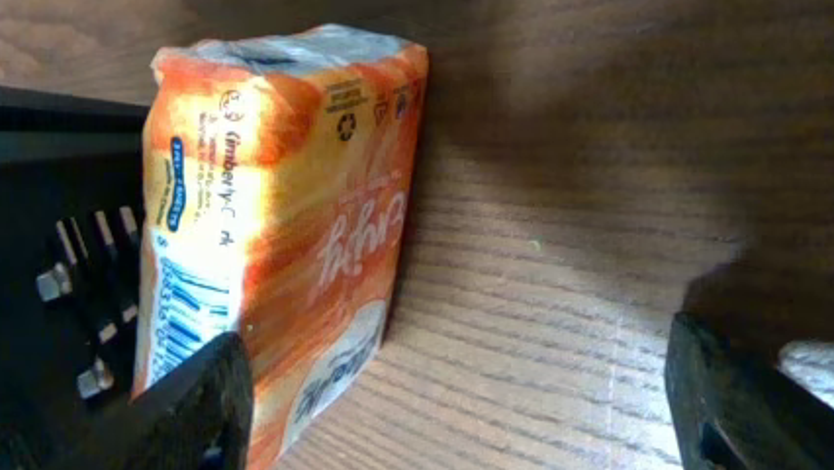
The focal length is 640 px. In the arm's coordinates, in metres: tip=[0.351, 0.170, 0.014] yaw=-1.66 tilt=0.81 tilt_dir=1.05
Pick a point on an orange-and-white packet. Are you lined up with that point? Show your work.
Orange-and-white packet: pixel (280, 130)
Spot straight below the gripper: (544, 329)
Offset right in the image ≈ -0.014 m
Offset up in the image ≈ 0.038 m
Image right, in the arm's axes = (cos(yaw), sin(yaw)) = (cos(-1.66), sin(-1.66)) = (-0.089, -0.996)
Image up, in the arm's axes = (-sin(yaw), cos(yaw)) = (0.996, -0.089)
Move = offset right × image right + offset up × image up = -0.014 × (-0.089, -0.996) + 0.038 × (0.996, -0.089) = (0.039, 0.011) m
Goal = tip + move = (0.351, 0.170) + (0.039, 0.011) = (0.390, 0.181) m
Distance to move = √(0.039² + 0.011²) = 0.041 m
Lined up (within 0.02 m)? 0.041 ≥ 0.02, so no
